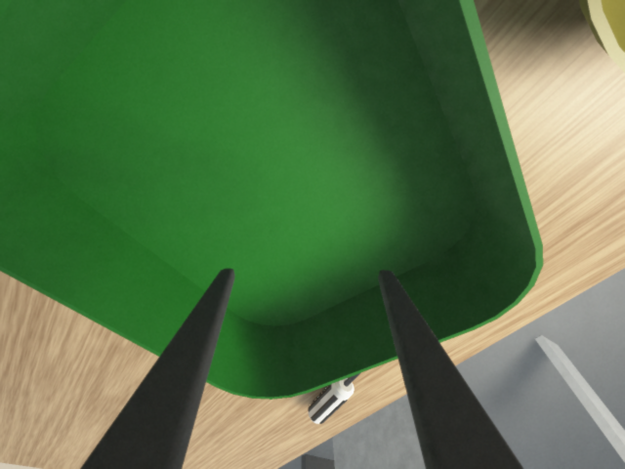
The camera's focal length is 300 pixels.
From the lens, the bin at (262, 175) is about 15.8 cm away.
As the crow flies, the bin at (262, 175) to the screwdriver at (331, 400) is 22.2 cm.
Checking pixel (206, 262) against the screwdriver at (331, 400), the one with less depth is pixel (206, 262).
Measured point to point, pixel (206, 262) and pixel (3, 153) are 10.4 cm apart.
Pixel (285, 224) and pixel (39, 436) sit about 41.4 cm from each other.
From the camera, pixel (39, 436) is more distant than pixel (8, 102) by 22.9 cm.
